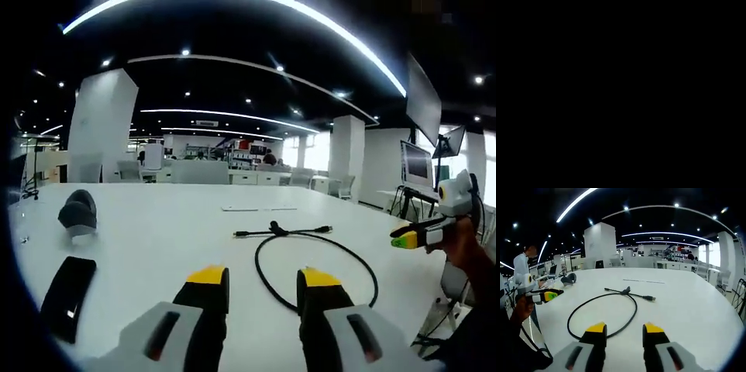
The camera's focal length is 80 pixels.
**Question:** I want to know how far the small dark Velcro strap at (x=624, y=291) is from the surface at (x=662, y=249).
A: 360.9 cm
B: 626.6 cm
**Answer:** B: 626.6 cm

**Question:** Give me the depth of the surface at (x=651, y=278).
A: 32.9 cm
B: 18.7 cm
C: 101.9 cm
D: 57.9 cm
**Answer:** D: 57.9 cm

**Question:** I'd like the distance from the camera to the small dark Velcro strap at (x=624, y=291).
A: 102.0 cm
B: 63.2 cm
C: 39.1 cm
D: 164.7 cm
**Answer:** C: 39.1 cm

**Question:** in the picture how much farther away the surface at (x=662, y=249) is than the surface at (x=643, y=350)
A: 838.6 cm
B: 307.5 cm
C: 186.2 cm
D: 507.8 cm
**Answer:** D: 507.8 cm

